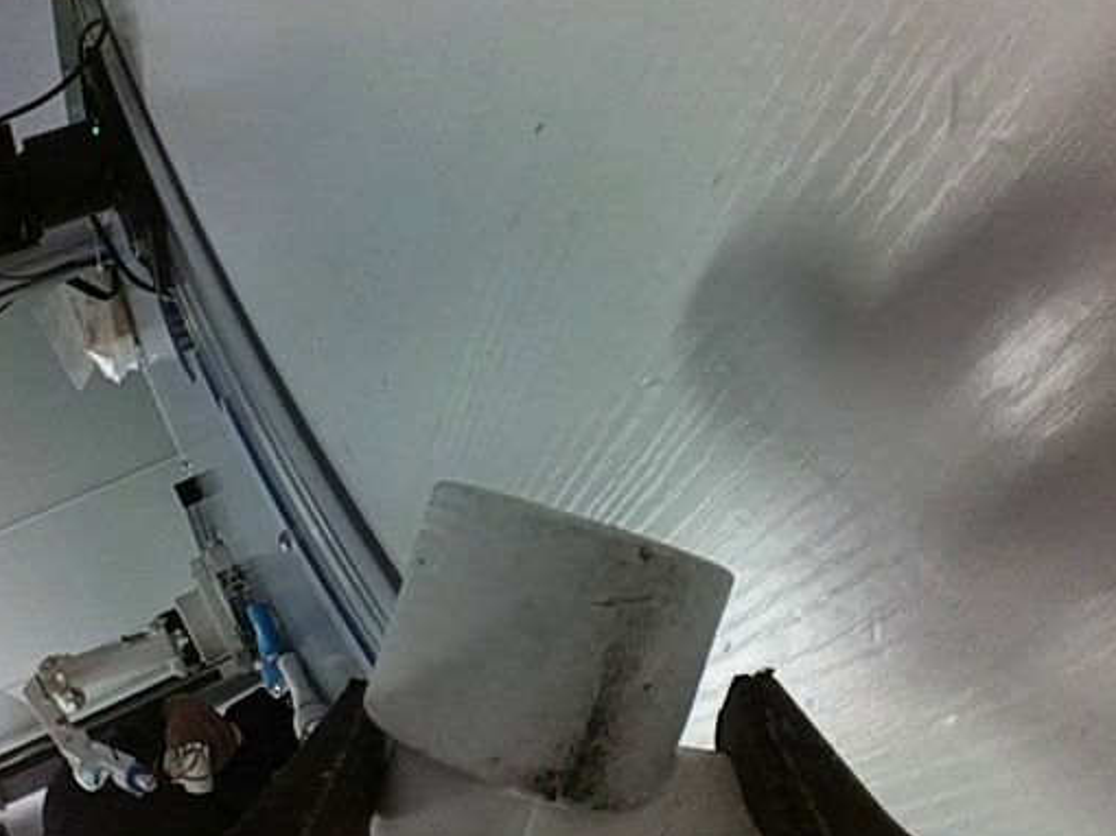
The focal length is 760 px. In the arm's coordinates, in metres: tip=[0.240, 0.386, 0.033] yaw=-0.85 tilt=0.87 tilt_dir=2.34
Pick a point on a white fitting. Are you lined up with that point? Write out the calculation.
White fitting: pixel (552, 633)
Going straight down, the gripper lands at: (758, 574)
Offset right in the image ≈ 0.006 m, ignoring height (the point only appears left of the landing spot because of the viewpoint)
Offset up in the image ≈ 0.031 m, ignoring height (the point only appears below the landing spot because of the viewpoint)
Image right, in the arm's axes = (cos(yaw), sin(yaw)) = (cos(-0.85), sin(-0.85)) = (0.660, -0.751)
Image up, in the arm's axes = (-sin(yaw), cos(yaw)) = (0.751, 0.660)
Move = offset right * image right + offset up * image up = 0.006 * (0.660, -0.751) + 0.031 * (0.751, 0.660) = (0.027, 0.016) m
Goal = tip + move = (0.240, 0.386) + (0.027, 0.016) = (0.267, 0.402) m
Distance to move = sqrt(0.027^2 + 0.016^2) = 0.031 m
Lined up (within 0.02 m)? 0.031 >= 0.02, so no
